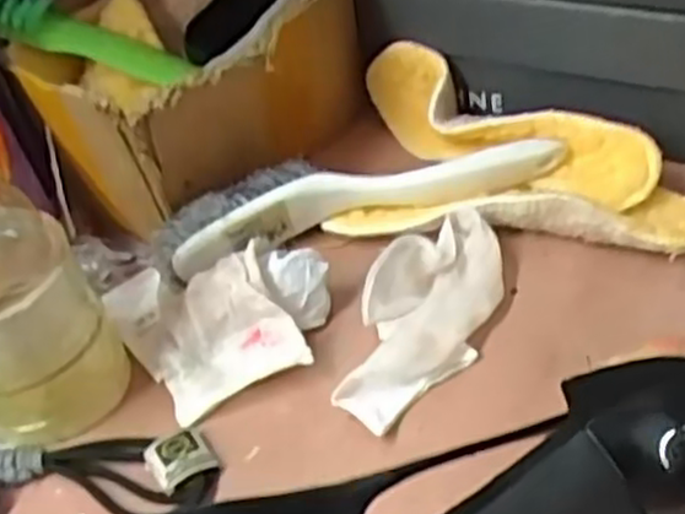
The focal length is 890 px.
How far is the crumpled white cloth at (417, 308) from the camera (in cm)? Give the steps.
Endpoints: (472, 207), (372, 434)
Physical span ≈ 12.5 cm
Span in pixels = √((472 - 372)² + (434 - 207)²) = 248 px
Distance from the camera = focal length × physical span / span in pixels = 890 × 12.5 / 248 = 44.9 cm
